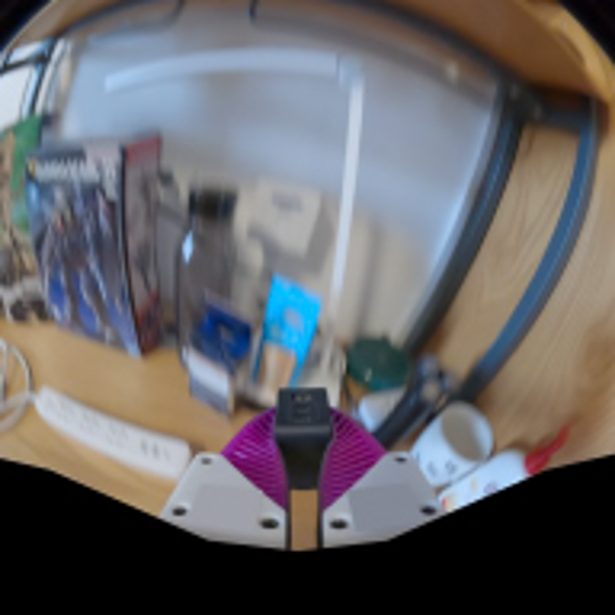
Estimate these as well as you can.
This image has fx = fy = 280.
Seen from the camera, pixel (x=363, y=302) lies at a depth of 510 millimeters.
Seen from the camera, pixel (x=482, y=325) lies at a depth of 371 millimeters.
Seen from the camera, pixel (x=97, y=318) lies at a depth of 311 millimeters.
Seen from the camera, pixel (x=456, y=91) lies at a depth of 283 millimeters.
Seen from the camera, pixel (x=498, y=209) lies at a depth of 350 millimeters.
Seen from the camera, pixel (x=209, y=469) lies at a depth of 87 millimeters.
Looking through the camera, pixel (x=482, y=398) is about 334 millimeters away.
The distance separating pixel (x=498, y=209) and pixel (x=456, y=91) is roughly 204 millimeters.
